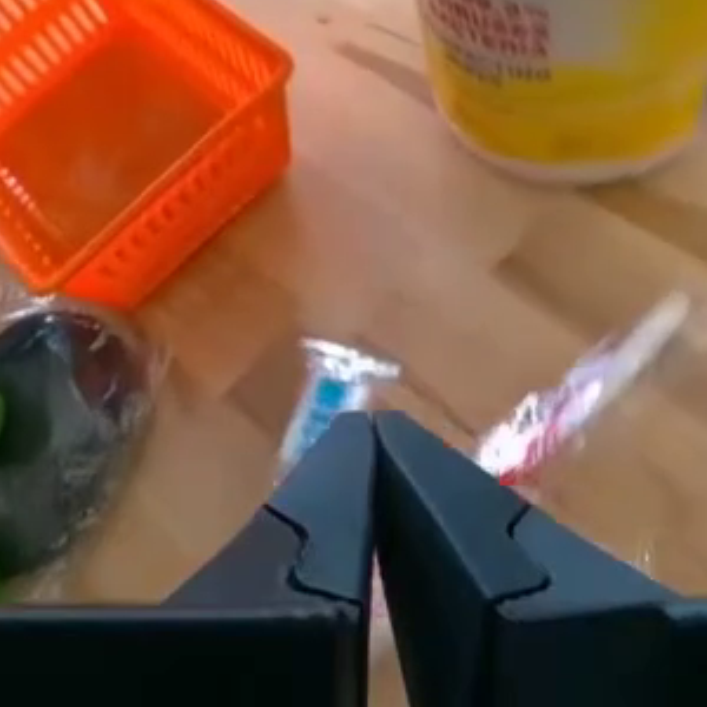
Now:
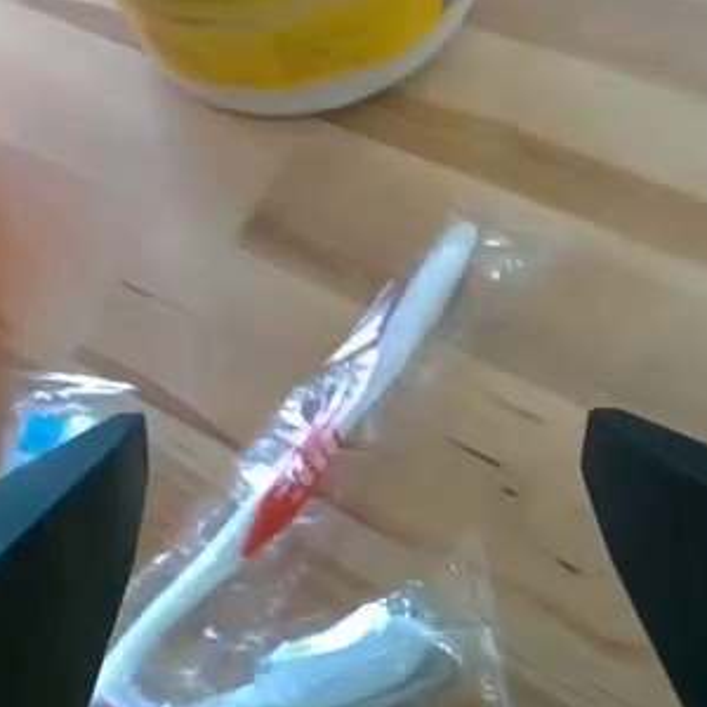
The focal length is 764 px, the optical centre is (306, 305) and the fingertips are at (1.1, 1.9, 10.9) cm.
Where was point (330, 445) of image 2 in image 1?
[549, 446]
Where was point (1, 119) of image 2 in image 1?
[310, 143]
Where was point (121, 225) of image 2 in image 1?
[399, 244]
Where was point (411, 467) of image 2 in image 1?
[609, 476]
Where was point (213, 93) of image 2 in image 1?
[494, 158]
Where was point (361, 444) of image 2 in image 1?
[572, 451]
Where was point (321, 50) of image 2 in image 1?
[587, 143]
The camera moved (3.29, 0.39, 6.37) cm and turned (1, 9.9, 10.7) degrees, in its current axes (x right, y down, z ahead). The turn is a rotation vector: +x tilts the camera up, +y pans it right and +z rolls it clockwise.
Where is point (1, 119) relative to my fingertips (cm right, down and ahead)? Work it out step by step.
Match in image 1: (310, 143)
Lens distortion: small
Without the rotation = (310, 143) rotated by (-1, -9.9, -10.7) degrees = (148, 169)
Shift in x = 148 − 1 = 147 px
Pixels from centre = 148 − 306 = -158 px
Depth = (focal length × move right − pixels from centre × move ahead) ÷ shift = (764 × 3.29 − (-158) × 6.37) ÷ 147 = (2513.56 − (-1006.46)) ÷ 147 = 3520.02 ÷ 147 = 23.9 cm
Right of the camera = (x − centre x) × depth ÷ focal length = (1 − 306) × 23.9 ÷ 764 = -9.5 cm
Down from the camera = (y − centre y) × depth ÷ focal length = (119 − 305) × 23.9 ÷ 764 = -5.8 cm
From the fingertips = (right, down, depth) − fingertips = (-9.5, -5.8, 23.9) − (1.1, 1.9, 10.9) = (-10.6, -7.7, 13.0) cm
Would the fingertips close on that exact spot? no
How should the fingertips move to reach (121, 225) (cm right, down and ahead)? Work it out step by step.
Match in image 1: (399, 244)
Lens distortion: small
Without the rotation = (399, 244) rotated by (-1, -9.9, -10.7) degrees = (256, 254)
Shift in x = 256 − 121 = 135 px
Pixels from centre = 256 − 306 = -50 px
Depth = (focal length × move right − pixels from centre × move ahead) ÷ shift = (764 × 3.29 − (-50) × 6.37) ÷ 135 = (2513.56 − (-318.5)) ÷ 135 = 2832.06 ÷ 135 = 21.0 cm
Right of the camera = (x − centre x) × depth ÷ focal length = (121 − 306) × 21.0 ÷ 764 = -5.1 cm
Down from the camera = (y − centre y) × depth ÷ focal length = (225 − 305) × 21.0 ÷ 764 = -2.2 cm
From the fingertips = (right, down, depth) − fingertips = (-5.1, -2.2, 21.0) − (1.1, 1.9, 10.9) = (-6.2, -4.1, 10.1) cm
Would the fingertips close on that exact spot? no
